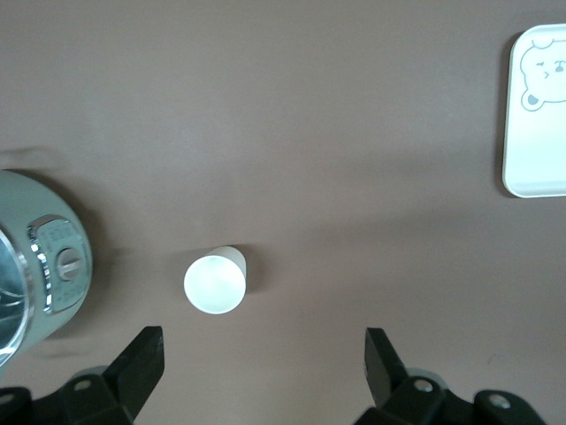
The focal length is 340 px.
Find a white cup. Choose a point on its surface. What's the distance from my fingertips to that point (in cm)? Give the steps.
Where the fingertips would meet: pixel (264, 346), depth ≈ 16.4 cm
White cup: pixel (215, 279), depth ≈ 43.1 cm
Forward = object depth − fingertip depth = 43.1 − 16.4 = 26.7 cm
Right of the fingertips ≈ -7.8 cm
Down from the fingertips ≈ 1.7 cm
Straight-line distance = √(forward² + right² + down²) = √(26.7² + (-7.8)² + 1.7²) = 27.9 cm
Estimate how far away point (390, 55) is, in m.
0.453
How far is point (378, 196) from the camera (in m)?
0.488
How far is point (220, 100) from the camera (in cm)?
46.7
